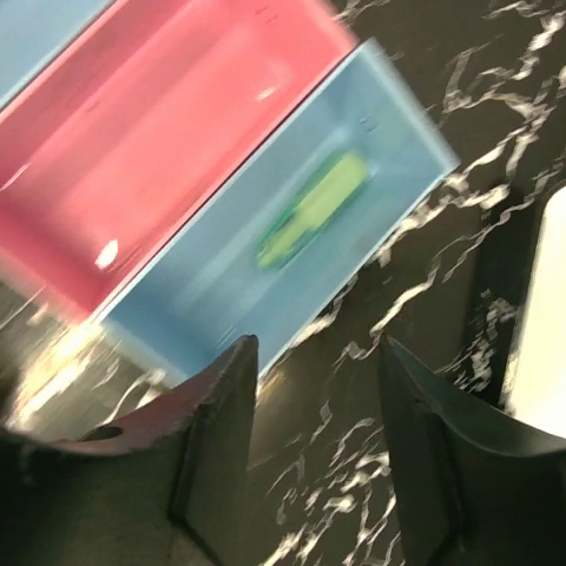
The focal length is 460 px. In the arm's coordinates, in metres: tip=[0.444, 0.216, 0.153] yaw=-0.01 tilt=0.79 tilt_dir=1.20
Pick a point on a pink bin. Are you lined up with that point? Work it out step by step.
Pink bin: pixel (78, 182)
Going straight down, the gripper lands at: (241, 289)
Offset right in the picture ≈ -0.084 m
Offset up in the picture ≈ 0.061 m
Picture right, in the arm's axes = (cos(yaw), sin(yaw)) = (cos(-0.01), sin(-0.01)) = (1.000, -0.010)
Picture up, in the arm's axes = (-sin(yaw), cos(yaw)) = (0.010, 1.000)
Move = offset right · picture right + offset up · picture up = -0.084 · (1.000, -0.010) + 0.061 · (0.010, 1.000) = (-0.083, 0.062) m
Goal = tip + move = (0.444, 0.216) + (-0.083, 0.062) = (0.361, 0.278) m
Length of the move = √((-0.083)² + 0.062²) = 0.104 m
Lined up (within 0.02 m)? 0.104 ≥ 0.02, so no
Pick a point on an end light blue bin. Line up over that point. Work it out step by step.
End light blue bin: pixel (204, 294)
Going straight down, the gripper lands at: (241, 289)
Offset right in the picture ≈ -0.021 m
Offset up in the picture ≈ -0.002 m
Picture right, in the arm's axes = (cos(yaw), sin(yaw)) = (cos(-0.01), sin(-0.01)) = (1.000, -0.010)
Picture up, in the arm's axes = (-sin(yaw), cos(yaw)) = (0.010, 1.000)
Move = offset right · picture right + offset up · picture up = -0.021 · (1.000, -0.010) + (-0.002) · (0.010, 1.000) = (-0.021, -0.002) m
Goal = tip + move = (0.444, 0.216) + (-0.021, -0.002) = (0.423, 0.214) m
Length of the move = √((-0.021)² + (-0.002)²) = 0.021 m
Lined up before moving (within 0.02 m)? 0.021 ≥ 0.02, so no
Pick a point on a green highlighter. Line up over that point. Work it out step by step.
Green highlighter: pixel (341, 177)
Going straight down, the gripper lands at: (241, 289)
Offset right in the picture ≈ 0.057 m
Offset up in the picture ≈ 0.066 m
Picture right, in the arm's axes = (cos(yaw), sin(yaw)) = (cos(-0.01), sin(-0.01)) = (1.000, -0.010)
Picture up, in the arm's axes = (-sin(yaw), cos(yaw)) = (0.010, 1.000)
Move = offset right · picture right + offset up · picture up = 0.057 · (1.000, -0.010) + 0.066 · (0.010, 1.000) = (0.058, 0.065) m
Goal = tip + move = (0.444, 0.216) + (0.058, 0.065) = (0.502, 0.281) m
Length of the move = √(0.058² + 0.065²) = 0.087 m
Lined up before moving (within 0.02 m)? 0.087 ≥ 0.02, so no
